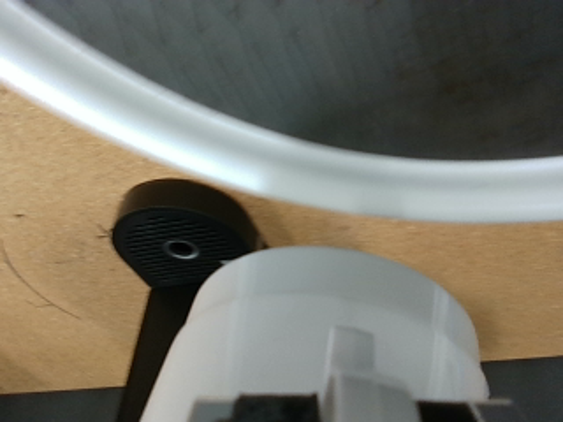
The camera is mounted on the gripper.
From the viewpoint of this photo, the spot at <145, 178> is 43.6 cm away.
The distance from the camera to the spot at <125, 43> is 13.0 cm.
Measured from the camera, the spot at <382, 127> is 14.3 cm away.
Between the spot at <157, 183> and the spot at <438, 189>, the greater distance from the camera belongs to the spot at <157, 183>.
The image puts the spot at <67, 275> at a depth of 56.4 cm.
The depth of the spot at <454, 266> is 49.7 cm.
A straight line from the spot at <454, 266> to the spot at <145, 178> would be 28.6 cm long.
